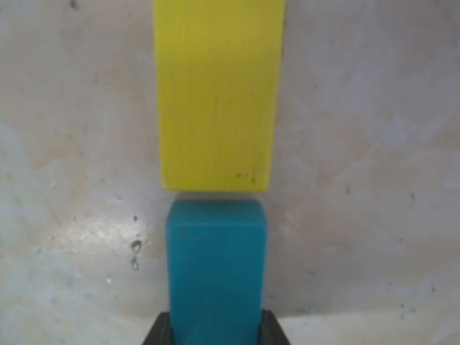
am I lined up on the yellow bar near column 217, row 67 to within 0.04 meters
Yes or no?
No.
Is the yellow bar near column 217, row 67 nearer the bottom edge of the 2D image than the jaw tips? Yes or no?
No.
